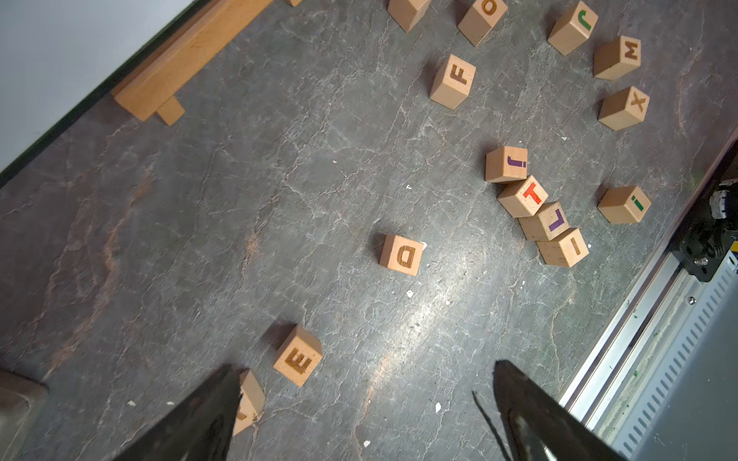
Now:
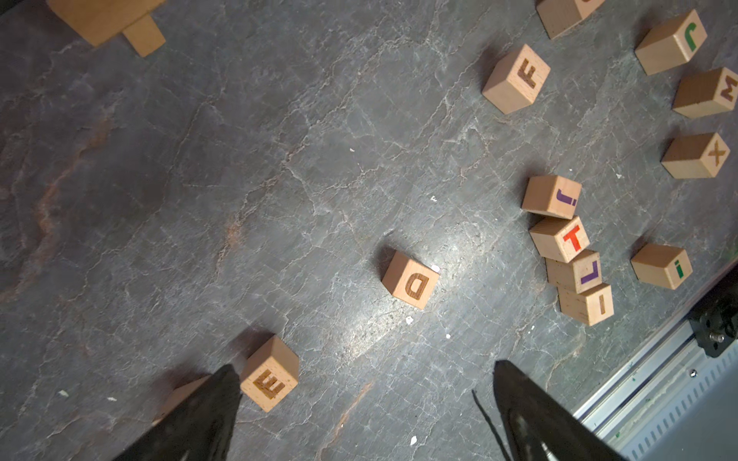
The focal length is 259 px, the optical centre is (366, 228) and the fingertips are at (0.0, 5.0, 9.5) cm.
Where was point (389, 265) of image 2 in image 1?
[383, 248]
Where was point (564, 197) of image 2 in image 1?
[514, 161]
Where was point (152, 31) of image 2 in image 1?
[175, 107]
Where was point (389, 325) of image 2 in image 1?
[393, 301]
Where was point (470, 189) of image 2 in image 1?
[438, 173]
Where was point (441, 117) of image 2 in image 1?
[401, 122]
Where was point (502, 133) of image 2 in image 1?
[453, 124]
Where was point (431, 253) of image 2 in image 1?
[416, 232]
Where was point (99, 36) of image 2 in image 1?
[144, 115]
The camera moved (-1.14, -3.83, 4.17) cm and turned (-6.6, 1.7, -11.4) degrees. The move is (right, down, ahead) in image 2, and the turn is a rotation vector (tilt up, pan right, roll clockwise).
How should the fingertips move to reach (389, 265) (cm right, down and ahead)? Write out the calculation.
Same point in image 1: (383, 248)
Lens distortion: small
Without the rotation = (383, 248) rotated by (6.6, -1.7, 11.4) degrees = (374, 220)
Shift in y = 220 - 265 = -45 px
Pixels from centre = 220 - 228 = -8 px
Depth = (focal length * move down - pixels from centre * move ahead) / shift = (259 * (-3.83) - (-8) * 4.17) / (-45) = (-991.97 - (-33.36)) / (-45) = -958.61 / (-45) = 21.3 cm
Right of the camera = (x - centre x) * depth / focal length = (389 - 366) * 21.3 / 259 = 1.9 cm
Down from the camera = (y - centre y) * depth / focal length = (265 - 228) * 21.3 / 259 = 3.0 cm
From the fingertips = (right, down, depth) - fingertips = (1.9, 3.0, 21.3) - (0.0, 5.0, 9.5) = (1.9, -2.0, 11.8) cm
Between the fingers? no
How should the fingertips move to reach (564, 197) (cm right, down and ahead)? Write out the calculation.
Same point in image 1: (514, 161)
Lens distortion: small
Without the rotation = (514, 161) rotated by (6.6, -1.7, 11.4) degrees = (522, 161)
Shift in x = 522 - 564 = -42 px
Pixels from centre = 522 - 366 = 156 px
Depth = (focal length * move right - pixels from centre * move ahead) / shift = (259 * (-1.14) - 156 * 4.17) / (-42) = (-295.26 - 650.52) / (-42) = -945.78 / (-42) = 22.5 cm
Right of the camera = (x - centre x) * depth / focal length = (564 - 366) * 22.5 / 259 = 17.2 cm
Down from the camera = (y - centre y) * depth / focal length = (197 - 228) * 22.5 / 259 = -2.7 cm
From the fingertips = (right, down, depth) - fingertips = (17.2, -2.7, 22.5) - (0.0, 5.0, 9.5) = (17.2, -7.7, 13.0) cm
Between the fingers? no
